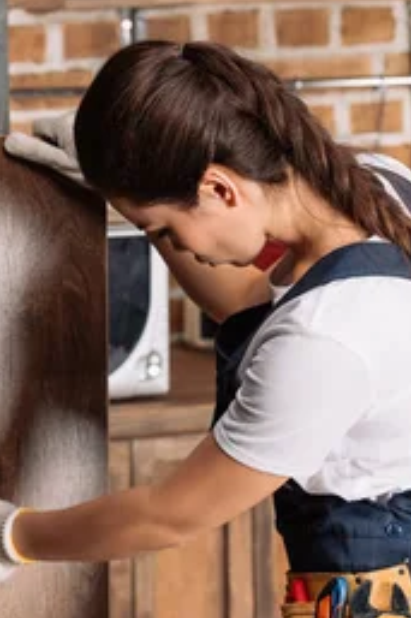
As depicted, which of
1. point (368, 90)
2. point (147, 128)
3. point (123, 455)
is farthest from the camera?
point (368, 90)

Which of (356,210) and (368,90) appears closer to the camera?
(356,210)

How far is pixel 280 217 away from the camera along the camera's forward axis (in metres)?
2.15

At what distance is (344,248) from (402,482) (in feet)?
0.89

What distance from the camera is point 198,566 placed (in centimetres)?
349

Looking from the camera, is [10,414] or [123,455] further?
[123,455]

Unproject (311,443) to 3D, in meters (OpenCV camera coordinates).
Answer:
(0.10, 0.13, 2.04)

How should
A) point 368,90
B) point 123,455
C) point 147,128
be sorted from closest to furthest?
point 147,128 → point 123,455 → point 368,90

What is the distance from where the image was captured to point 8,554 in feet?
7.13

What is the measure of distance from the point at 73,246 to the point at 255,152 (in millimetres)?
347

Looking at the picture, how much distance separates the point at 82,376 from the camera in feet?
7.89

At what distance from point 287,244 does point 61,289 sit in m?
0.31

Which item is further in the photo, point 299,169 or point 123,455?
point 123,455

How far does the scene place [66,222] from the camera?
236cm

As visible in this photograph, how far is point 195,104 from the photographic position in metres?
2.06

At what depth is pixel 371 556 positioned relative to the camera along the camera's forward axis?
2213 mm

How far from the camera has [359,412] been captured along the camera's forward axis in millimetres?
2079

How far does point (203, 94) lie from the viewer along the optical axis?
6.79 feet

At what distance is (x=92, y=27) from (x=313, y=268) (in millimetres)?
1823

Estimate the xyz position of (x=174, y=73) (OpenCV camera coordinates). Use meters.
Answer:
(-0.03, -0.23, 2.07)

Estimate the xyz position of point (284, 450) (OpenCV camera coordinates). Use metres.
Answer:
(0.08, 0.14, 2.03)

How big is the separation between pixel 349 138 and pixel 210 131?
6.48 feet

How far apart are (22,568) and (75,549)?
0.29 metres
